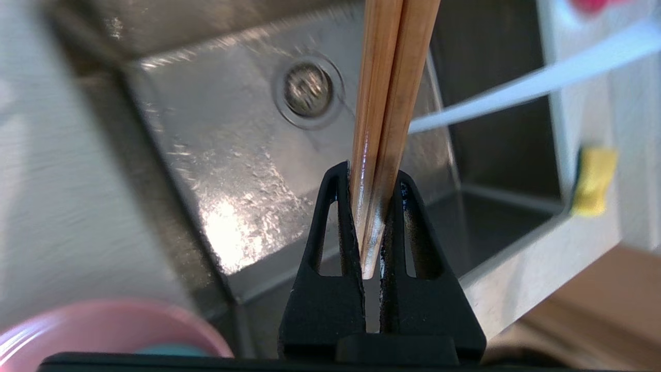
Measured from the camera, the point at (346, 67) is 55cm away.
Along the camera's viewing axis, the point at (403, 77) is 8cm out.
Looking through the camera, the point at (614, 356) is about 56cm away.
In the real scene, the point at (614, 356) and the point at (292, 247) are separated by 57cm, point to point.
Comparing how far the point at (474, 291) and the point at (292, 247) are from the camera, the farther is the point at (292, 247).
